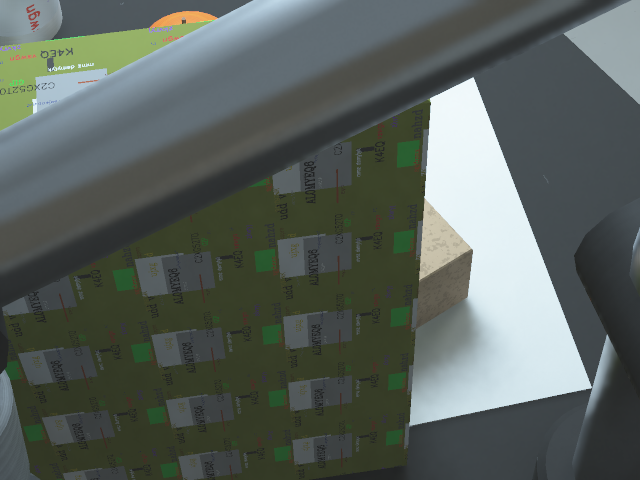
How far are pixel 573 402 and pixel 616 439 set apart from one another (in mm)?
127

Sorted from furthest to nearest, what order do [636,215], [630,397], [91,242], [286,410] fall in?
[286,410] > [630,397] > [636,215] > [91,242]

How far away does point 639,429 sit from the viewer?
0.63 metres

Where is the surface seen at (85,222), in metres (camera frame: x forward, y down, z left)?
(0.408, -0.005, 0.067)

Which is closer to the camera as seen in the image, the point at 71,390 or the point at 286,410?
the point at 71,390

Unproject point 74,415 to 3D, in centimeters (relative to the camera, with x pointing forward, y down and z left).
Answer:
(65.4, 8.1, 11.3)

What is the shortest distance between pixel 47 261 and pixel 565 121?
530 millimetres

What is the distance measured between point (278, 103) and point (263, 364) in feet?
0.88

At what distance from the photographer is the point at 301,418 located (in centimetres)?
68.9

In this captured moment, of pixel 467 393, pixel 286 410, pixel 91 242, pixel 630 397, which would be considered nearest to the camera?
pixel 91 242

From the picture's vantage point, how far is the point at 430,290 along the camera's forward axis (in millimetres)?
774

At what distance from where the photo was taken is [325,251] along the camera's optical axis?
1.897ft

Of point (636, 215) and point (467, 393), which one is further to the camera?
point (467, 393)

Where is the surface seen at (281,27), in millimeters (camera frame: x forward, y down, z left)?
(392, -59, 11)

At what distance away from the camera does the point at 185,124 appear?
396 mm

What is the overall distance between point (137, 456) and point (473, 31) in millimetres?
374

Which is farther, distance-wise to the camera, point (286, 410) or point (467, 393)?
point (467, 393)

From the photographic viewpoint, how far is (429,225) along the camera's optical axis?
0.78 meters

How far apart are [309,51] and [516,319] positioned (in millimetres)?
438

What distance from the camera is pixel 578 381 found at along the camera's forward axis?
30.57 inches

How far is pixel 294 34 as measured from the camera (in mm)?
390

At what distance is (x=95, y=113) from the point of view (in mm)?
405

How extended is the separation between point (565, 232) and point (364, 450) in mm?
198
